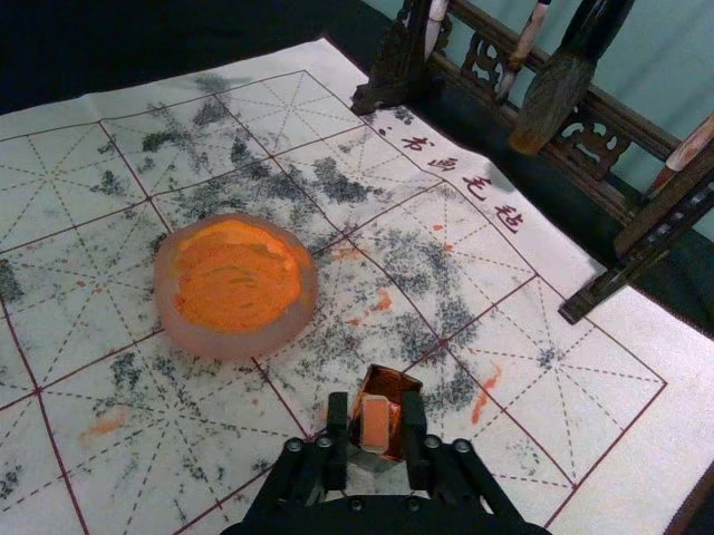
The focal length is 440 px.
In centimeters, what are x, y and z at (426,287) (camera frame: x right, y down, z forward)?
(4.7, 1.3, 28.5)

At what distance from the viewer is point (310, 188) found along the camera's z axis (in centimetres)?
33.2

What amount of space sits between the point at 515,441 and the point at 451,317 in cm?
7.9

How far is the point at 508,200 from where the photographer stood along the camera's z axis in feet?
1.129

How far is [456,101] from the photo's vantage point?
428mm

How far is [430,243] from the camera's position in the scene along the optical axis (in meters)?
0.304

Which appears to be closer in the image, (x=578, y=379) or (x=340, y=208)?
(x=578, y=379)

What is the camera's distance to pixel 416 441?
0.464ft

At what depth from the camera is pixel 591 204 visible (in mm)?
359

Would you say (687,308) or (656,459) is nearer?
(656,459)

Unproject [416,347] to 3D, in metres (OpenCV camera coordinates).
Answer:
(0.037, 0.047, 0.260)

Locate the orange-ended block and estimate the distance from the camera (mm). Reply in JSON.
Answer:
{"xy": [375, 426], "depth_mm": 151}

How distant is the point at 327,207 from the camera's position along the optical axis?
32.3 centimetres

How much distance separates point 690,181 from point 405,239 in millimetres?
164

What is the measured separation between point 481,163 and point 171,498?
31.5 cm

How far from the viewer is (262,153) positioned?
0.350 metres

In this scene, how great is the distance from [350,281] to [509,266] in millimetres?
114

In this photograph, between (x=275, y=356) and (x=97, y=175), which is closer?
(x=275, y=356)
